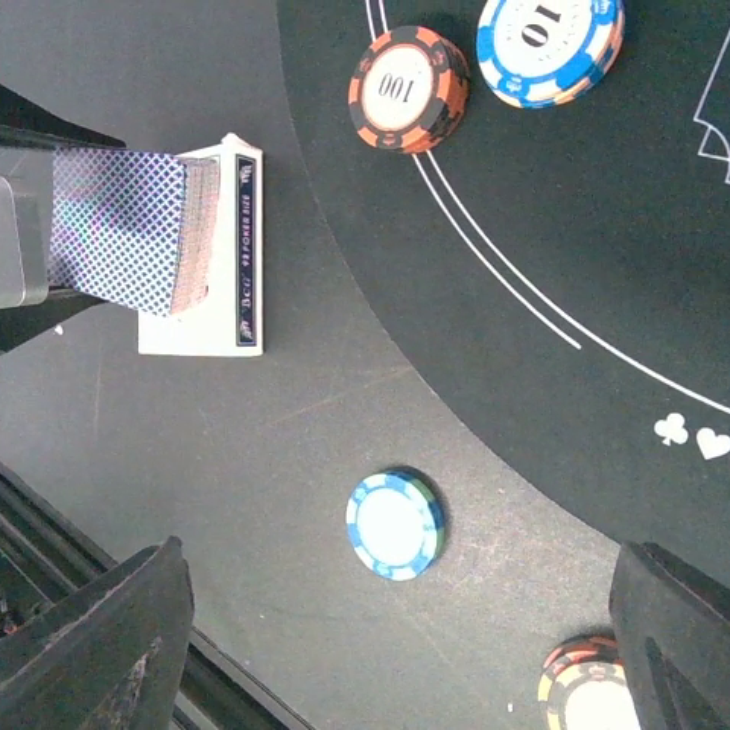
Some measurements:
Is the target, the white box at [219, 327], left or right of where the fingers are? left
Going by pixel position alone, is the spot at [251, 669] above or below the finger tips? below
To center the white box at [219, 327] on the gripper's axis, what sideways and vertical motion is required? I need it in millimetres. left: 75 millimetres, then down: 23 millimetres
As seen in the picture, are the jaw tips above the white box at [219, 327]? no
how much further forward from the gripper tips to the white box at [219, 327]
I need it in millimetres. 160 millimetres
